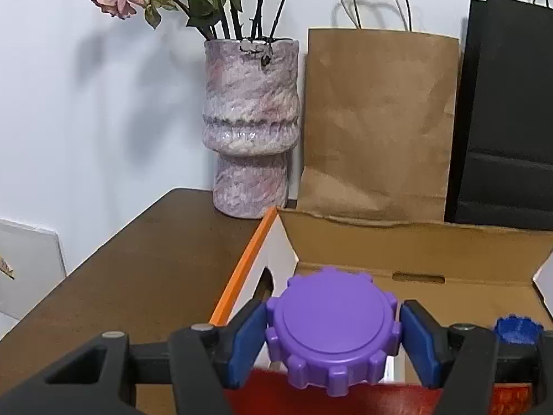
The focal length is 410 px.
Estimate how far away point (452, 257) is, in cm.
43.4
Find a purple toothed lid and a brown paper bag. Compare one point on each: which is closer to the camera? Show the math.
Purple toothed lid: pixel (333, 331), depth: about 13.2 cm
Brown paper bag: pixel (379, 92), depth: about 52.2 cm
Comparison: 13.2 < 52.2
Closer: purple toothed lid
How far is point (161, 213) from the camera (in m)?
0.552
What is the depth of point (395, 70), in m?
0.510
